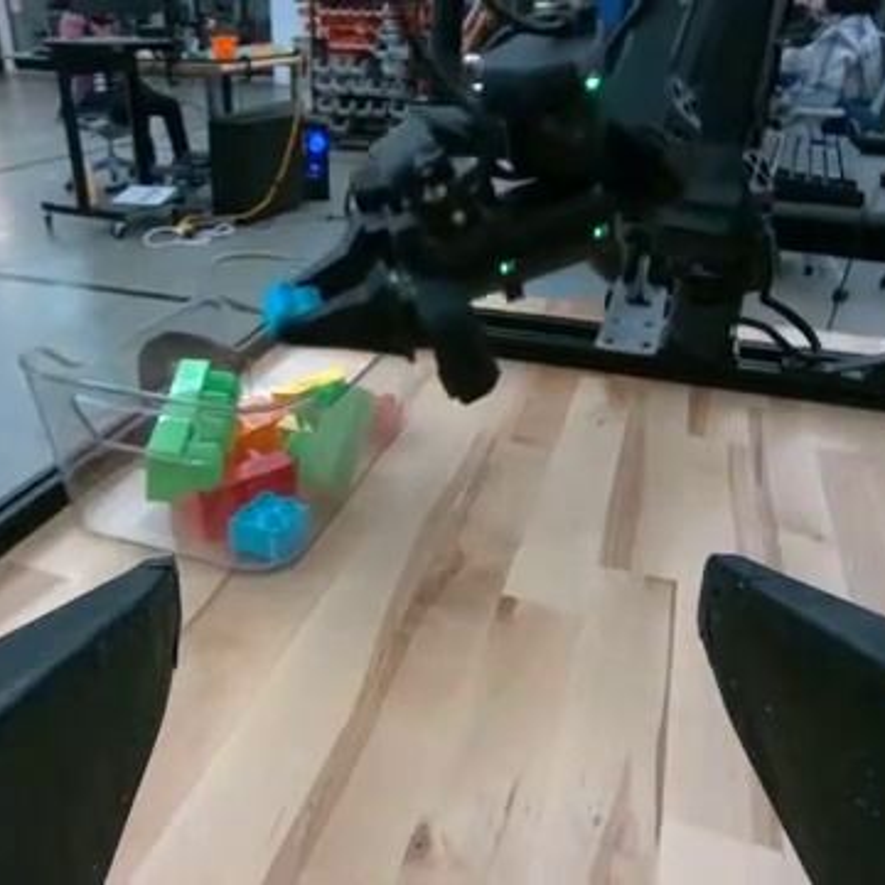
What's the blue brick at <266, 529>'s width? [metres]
Looks like 0.044m.
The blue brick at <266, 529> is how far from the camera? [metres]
The camera is 0.429m from the blue brick at <266, 529>.
